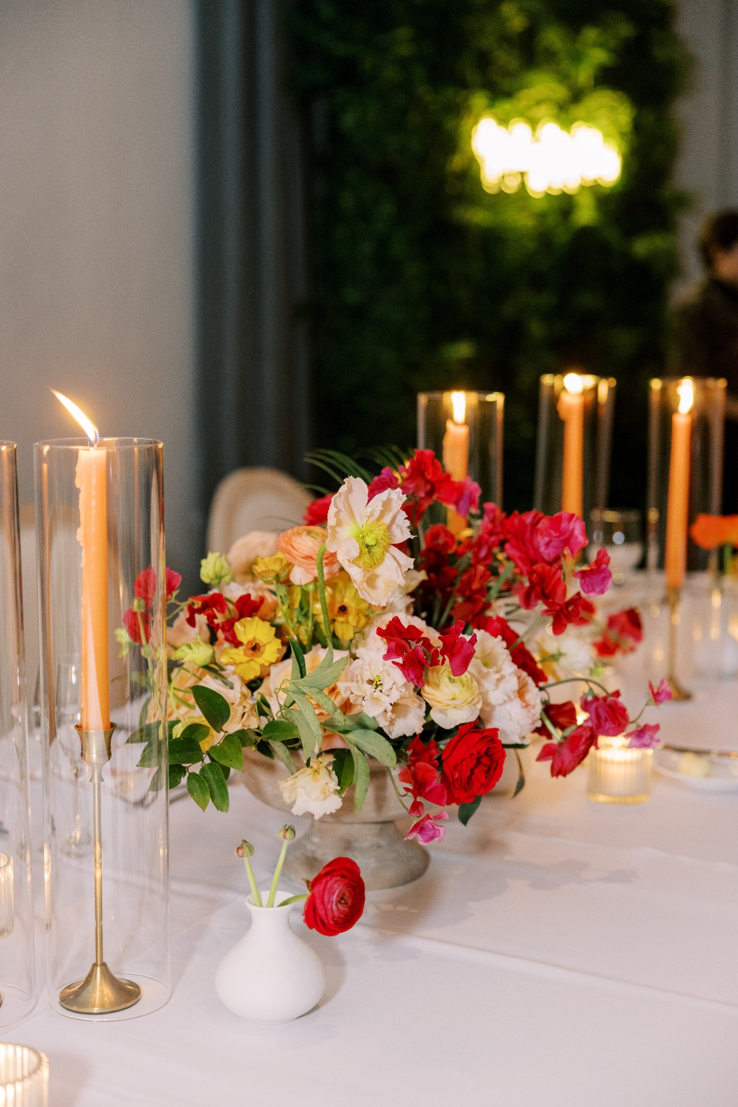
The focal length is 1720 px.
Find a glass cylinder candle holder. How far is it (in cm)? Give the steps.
Position in the image: (106, 724)
Opposite edges: (93, 427), (111, 1016)
Size in pixels = sqrt((111 - 93)^2 + (1016 - 427)^2) = 589 px
True size: about 42.3 cm
Distance from the camera = focal length * true size / size in pixels = 1720 * 42.3 / 589 = 123.5 cm
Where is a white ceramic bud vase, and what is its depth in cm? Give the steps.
Position in the image: (270, 968)
Opposite edges: (267, 1022), (278, 891)
Size in pixels = sqrt((278 - 267)^2 + (1022 - 891)^2) = 131 px
True size: about 9.6 cm
Distance from the camera = focal length * true size / size in pixels = 1720 * 9.6 / 131 = 126.0 cm
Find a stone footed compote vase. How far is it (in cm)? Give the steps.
Position in the image: (345, 827)
Opposite edges: (243, 774), (425, 869)
Size in pixels = sqrt((425 - 243)^2 + (869 - 774)^2) = 205 px
True size: about 17.8 cm
Distance from the camera = focal length * true size / size in pixels = 1720 * 17.8 / 205 = 149.3 cm
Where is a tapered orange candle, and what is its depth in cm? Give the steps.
Position in the image: (94, 571)
Opposite edges: (71, 402), (98, 727)
Size in pixels = sqrt((98 - 71)^2 + (727 - 402)^2) = 326 px
True size: about 22.7 cm
Distance from the camera = focal length * true size / size in pixels = 1720 * 22.7 / 326 = 119.8 cm
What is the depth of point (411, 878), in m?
1.512
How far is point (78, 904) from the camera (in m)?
1.258
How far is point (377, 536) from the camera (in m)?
1.340
